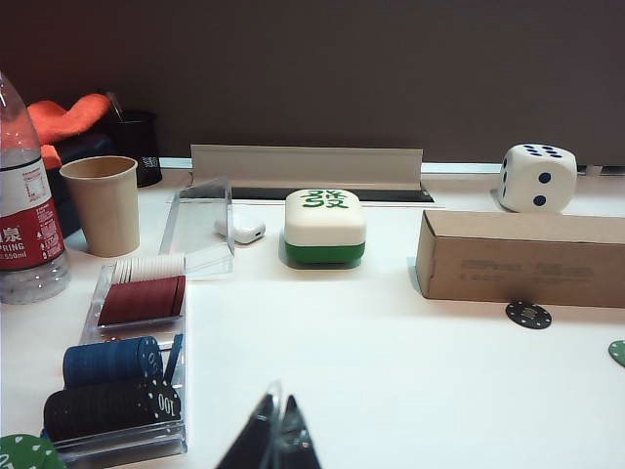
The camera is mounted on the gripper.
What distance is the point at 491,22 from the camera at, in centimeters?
That's 64.9 centimeters.

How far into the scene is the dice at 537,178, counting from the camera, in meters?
I'd estimate 0.589 meters.

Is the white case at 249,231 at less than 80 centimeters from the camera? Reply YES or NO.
YES

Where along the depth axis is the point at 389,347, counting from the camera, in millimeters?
It's 363 millimeters away.

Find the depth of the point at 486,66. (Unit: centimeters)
It's roughly 67.9 centimeters from the lens.

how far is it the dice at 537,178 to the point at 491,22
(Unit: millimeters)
Around 244 millimeters, point to point.

